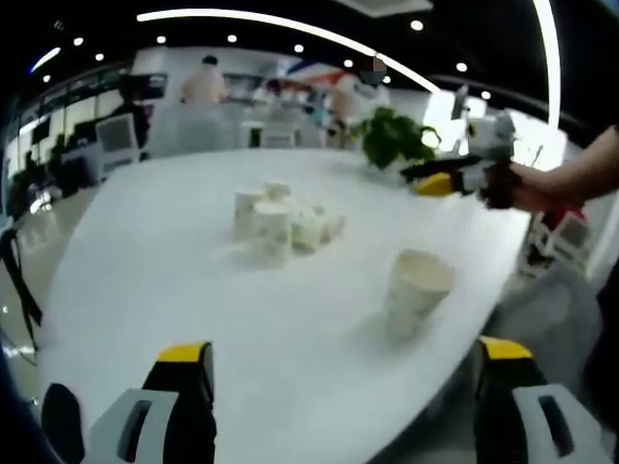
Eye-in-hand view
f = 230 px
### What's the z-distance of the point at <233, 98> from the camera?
Approx. 412.4 cm.

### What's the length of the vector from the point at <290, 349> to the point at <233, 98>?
Approx. 517.1 cm.

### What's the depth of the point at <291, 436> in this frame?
Approx. 13.6 cm.

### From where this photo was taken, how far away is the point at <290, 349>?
Approx. 21.9 cm.

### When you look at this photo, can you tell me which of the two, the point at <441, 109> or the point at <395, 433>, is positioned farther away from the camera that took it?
The point at <441, 109>.

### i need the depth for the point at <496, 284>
Approx. 35.2 cm.

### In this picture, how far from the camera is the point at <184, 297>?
Approx. 25.7 cm.

